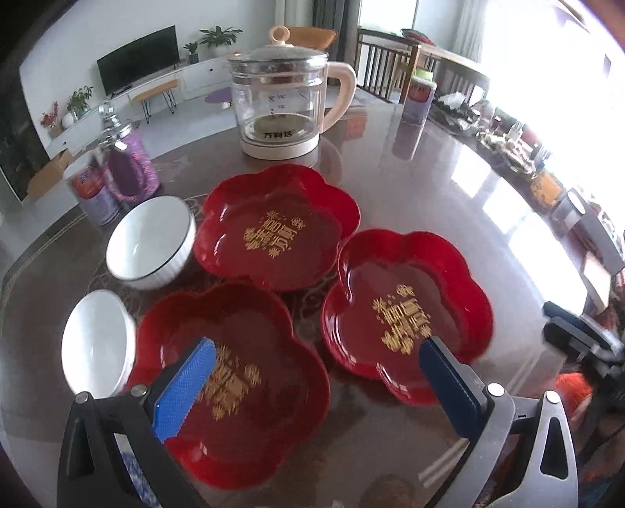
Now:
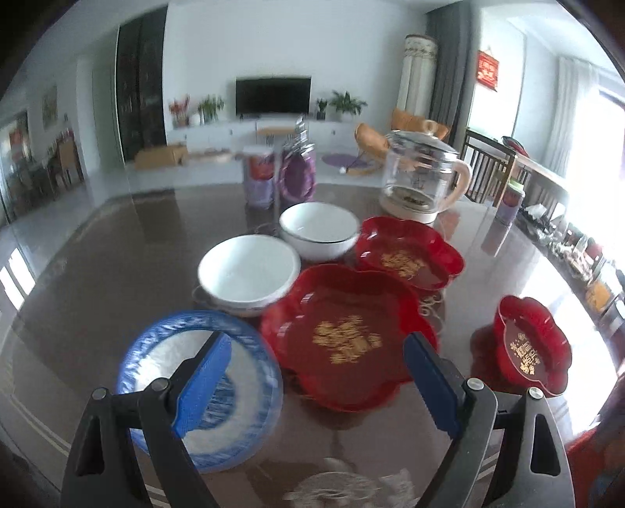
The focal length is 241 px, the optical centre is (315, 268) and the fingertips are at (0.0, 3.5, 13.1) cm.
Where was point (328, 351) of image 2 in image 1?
[209, 405]
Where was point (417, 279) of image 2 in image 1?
[296, 253]
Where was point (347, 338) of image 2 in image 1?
[220, 384]
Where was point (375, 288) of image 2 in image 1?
[229, 308]
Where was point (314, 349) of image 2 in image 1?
[195, 407]
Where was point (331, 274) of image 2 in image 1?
[174, 307]
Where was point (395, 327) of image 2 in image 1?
[272, 349]
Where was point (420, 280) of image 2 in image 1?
[298, 255]
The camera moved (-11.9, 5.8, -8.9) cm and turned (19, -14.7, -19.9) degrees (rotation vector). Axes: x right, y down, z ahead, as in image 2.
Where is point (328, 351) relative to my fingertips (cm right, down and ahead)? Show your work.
In image 1: (209, 405)
Lens distortion: too large to triangulate
Estimated depth ~ 24.6 cm
Right of the camera ~ 1.4 cm
Down from the camera ~ 8.9 cm
From the fingertips = (right, down, depth) - fingertips = (1.4, 8.9, 24.6) - (0.0, 3.5, 13.1) = (1.4, 5.4, 11.5) cm
Would the fingertips close on that exact spot? no
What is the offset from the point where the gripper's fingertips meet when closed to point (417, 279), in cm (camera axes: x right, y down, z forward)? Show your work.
In image 1: (296, 253)
Lens distortion: too large to triangulate
Estimated depth ~ 34.4 cm
Right of the camera ~ 15.5 cm
Down from the camera ~ 1.7 cm
From the fingertips = (right, down, depth) - fingertips = (15.5, 1.7, 34.4) - (0.0, 3.5, 13.1) = (15.5, -1.8, 21.3) cm
Would the fingertips close on that exact spot? no
